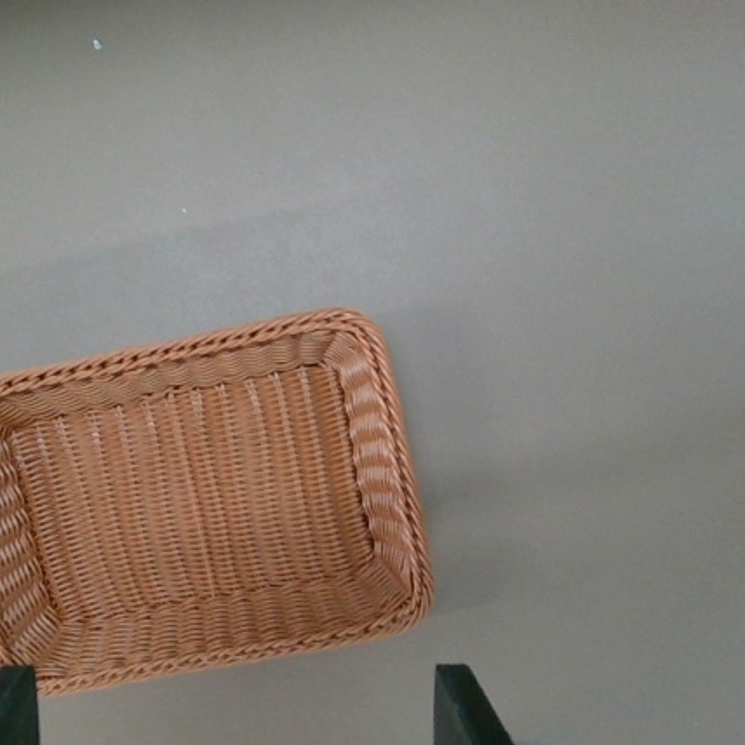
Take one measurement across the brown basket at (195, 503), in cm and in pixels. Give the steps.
True span ≈ 24.0 cm
Opposite edges: (148, 347), (214, 666)
Span in pixels = √((214 - 148)² + (666 - 347)²) = 326 px
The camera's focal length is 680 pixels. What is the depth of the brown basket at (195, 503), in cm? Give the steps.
Distance from the camera = focal length × true span / span in pixels = 680 × 24.0 / 326 = 50.1 cm
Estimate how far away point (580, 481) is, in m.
0.542
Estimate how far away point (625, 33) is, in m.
0.512
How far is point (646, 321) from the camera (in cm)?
53.0
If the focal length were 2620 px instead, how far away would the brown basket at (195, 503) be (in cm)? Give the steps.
Distance from the camera = focal length × true span / span in pixels = 2620 × 24.0 / 326 = 192.9 cm
